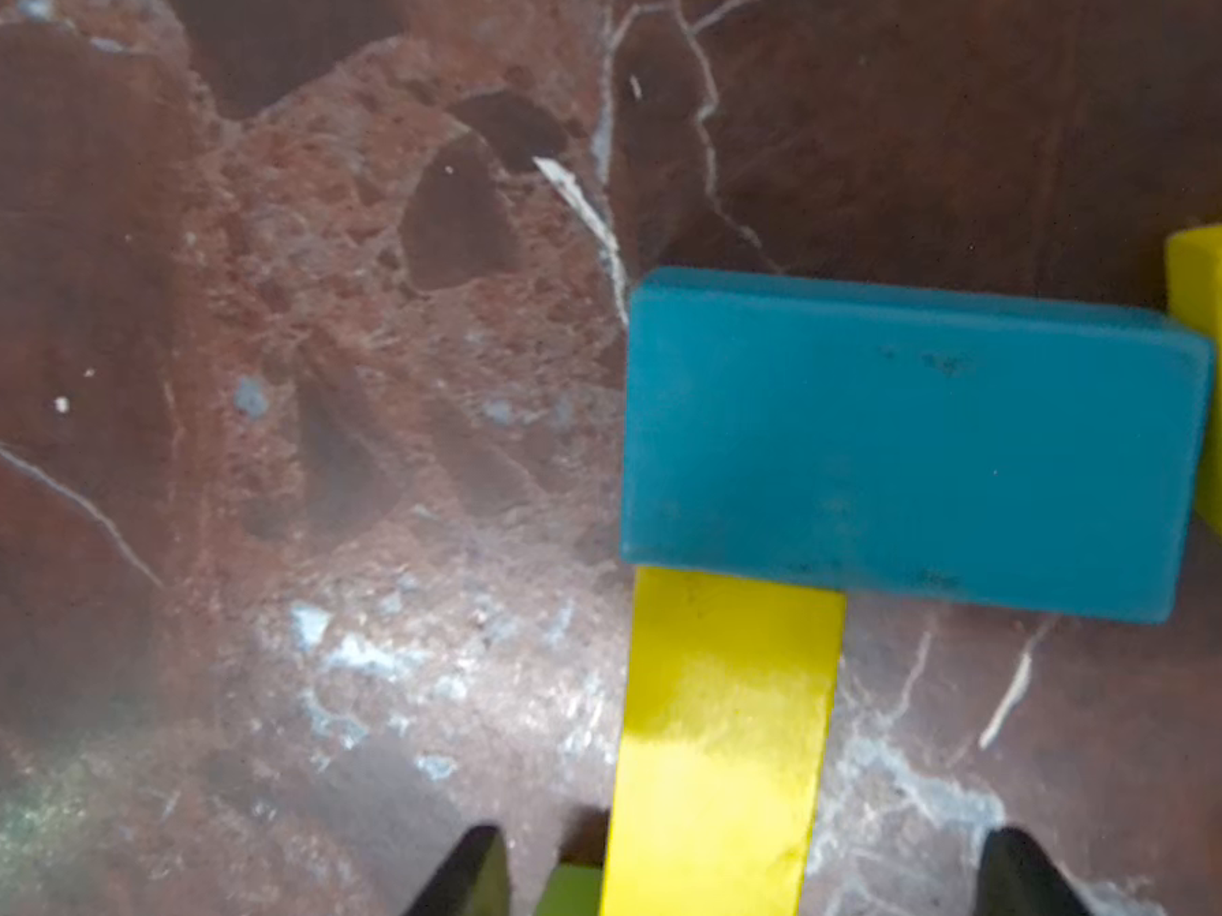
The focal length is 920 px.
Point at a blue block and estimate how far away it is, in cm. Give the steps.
Pixel: (864, 440)
Opposite edges: (627, 412), (1194, 472)
Span in the image = √((1194 − 627)² + (472 − 412)²) = 570 px
Real span ≈ 6.0 cm
Distance = focal length × real span / span in the image = 920 × 6.0 / 570 = 9.7 cm
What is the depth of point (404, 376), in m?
0.117
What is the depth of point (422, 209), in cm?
11.3
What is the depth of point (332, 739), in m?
0.130
